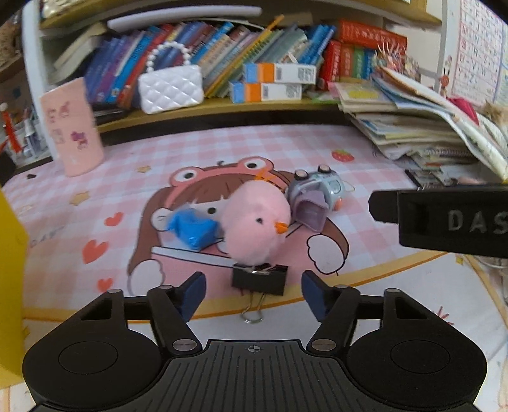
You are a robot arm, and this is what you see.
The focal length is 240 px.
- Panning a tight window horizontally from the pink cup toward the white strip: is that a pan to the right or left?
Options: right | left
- right
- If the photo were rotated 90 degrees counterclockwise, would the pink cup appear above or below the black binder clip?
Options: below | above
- below
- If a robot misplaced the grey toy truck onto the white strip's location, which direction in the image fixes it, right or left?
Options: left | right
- right
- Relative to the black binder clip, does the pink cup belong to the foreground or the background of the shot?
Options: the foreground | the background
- the background
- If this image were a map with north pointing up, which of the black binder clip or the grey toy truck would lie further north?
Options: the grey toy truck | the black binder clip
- the grey toy truck
